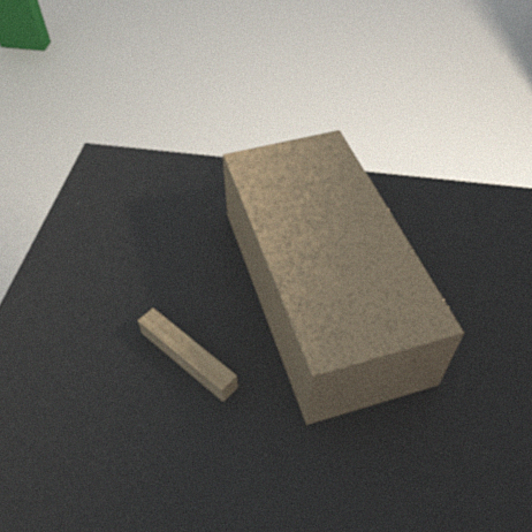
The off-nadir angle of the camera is 39 degrees.
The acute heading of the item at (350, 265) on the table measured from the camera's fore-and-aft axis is 17 degrees.
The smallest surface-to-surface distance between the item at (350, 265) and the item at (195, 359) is 4.6 cm.
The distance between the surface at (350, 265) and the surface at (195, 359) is 15.6 cm.
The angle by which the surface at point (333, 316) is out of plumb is 90 degrees.
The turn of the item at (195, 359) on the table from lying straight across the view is 41 degrees.
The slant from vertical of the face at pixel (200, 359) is 90 degrees.
